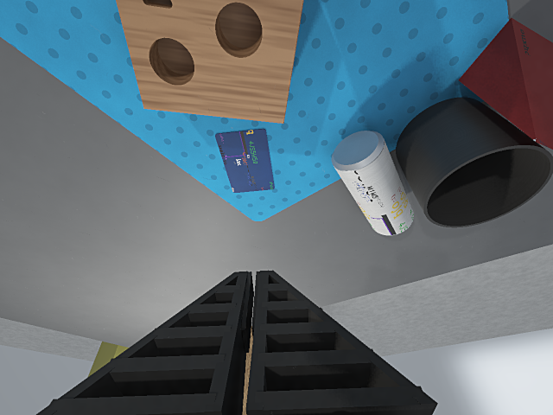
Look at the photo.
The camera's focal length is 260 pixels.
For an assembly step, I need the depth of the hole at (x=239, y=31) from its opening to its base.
2 centimeters.
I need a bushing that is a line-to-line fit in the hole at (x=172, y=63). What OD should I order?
3 centimeters.
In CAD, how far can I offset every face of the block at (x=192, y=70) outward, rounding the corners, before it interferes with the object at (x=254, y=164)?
3 centimeters.
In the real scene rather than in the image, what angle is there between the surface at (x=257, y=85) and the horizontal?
0°.
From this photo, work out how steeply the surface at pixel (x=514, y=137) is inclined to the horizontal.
90°.
